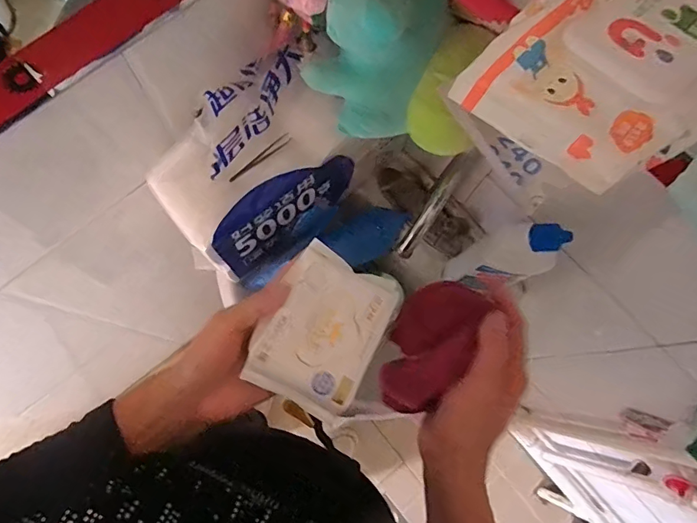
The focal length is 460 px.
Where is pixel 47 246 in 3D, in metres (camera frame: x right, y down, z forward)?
(-0.384, -0.019, 0.556)

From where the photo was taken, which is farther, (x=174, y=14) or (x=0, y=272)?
(x=0, y=272)

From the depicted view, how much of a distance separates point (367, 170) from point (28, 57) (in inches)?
19.93

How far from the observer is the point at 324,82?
0.482 meters

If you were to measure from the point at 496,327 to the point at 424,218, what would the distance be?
184 mm

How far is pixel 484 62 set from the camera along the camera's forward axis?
0.261 metres

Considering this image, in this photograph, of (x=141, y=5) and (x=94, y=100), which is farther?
(x=94, y=100)

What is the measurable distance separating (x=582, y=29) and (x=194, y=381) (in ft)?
1.137

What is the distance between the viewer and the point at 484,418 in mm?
340

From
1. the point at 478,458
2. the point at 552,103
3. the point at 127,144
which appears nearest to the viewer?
the point at 552,103

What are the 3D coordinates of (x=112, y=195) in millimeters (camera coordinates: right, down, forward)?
(-307, -86, 574)

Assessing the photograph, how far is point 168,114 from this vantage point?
53.4 cm

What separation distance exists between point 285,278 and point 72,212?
345mm

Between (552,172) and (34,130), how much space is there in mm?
437

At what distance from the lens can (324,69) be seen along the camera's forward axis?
47.5 cm

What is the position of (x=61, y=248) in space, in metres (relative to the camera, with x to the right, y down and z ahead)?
(-0.382, -0.018, 0.581)

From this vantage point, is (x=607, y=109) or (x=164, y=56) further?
(x=164, y=56)

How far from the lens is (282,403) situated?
23.36 inches

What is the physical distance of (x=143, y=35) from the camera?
423 millimetres

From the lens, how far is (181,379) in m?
0.359

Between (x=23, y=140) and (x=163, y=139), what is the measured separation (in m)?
0.166

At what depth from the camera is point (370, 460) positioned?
4.039ft

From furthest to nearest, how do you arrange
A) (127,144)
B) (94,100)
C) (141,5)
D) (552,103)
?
(127,144), (94,100), (141,5), (552,103)
